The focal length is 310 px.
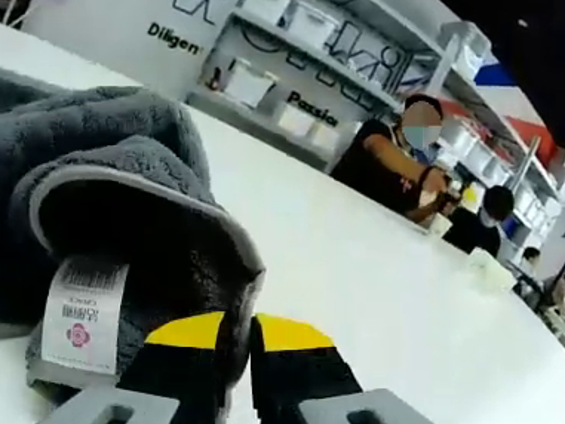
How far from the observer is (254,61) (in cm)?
230.3

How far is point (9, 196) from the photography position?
102 millimetres

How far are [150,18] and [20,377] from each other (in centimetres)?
263.4

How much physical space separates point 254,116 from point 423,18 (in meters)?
2.023

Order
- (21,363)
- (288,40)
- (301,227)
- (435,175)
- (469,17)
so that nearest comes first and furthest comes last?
1. (21,363)
2. (301,227)
3. (435,175)
4. (288,40)
5. (469,17)

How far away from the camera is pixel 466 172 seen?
2.969m

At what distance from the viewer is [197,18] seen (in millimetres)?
2074

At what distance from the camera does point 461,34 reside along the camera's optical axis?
1.952 m

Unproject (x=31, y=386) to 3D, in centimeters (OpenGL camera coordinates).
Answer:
(-9.9, -8.0, -8.6)

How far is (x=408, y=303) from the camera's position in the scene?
41.4 cm

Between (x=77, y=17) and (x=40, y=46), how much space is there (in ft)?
6.202

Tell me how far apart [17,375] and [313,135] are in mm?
2144

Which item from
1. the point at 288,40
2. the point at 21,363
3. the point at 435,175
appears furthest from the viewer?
the point at 288,40

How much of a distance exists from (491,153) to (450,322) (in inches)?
108.56

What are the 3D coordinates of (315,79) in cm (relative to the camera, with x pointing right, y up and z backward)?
(29.9, 109.1, -245.5)

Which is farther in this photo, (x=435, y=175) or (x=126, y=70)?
(x=126, y=70)

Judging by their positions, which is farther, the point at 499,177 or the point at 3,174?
the point at 499,177

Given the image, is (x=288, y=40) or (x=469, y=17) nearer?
(x=288, y=40)

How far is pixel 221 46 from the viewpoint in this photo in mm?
2201

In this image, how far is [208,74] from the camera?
2268 millimetres

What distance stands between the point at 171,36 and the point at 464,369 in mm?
2622

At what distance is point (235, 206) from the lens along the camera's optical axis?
0.392 metres

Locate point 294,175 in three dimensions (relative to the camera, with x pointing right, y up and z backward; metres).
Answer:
(0.028, 0.082, -0.719)
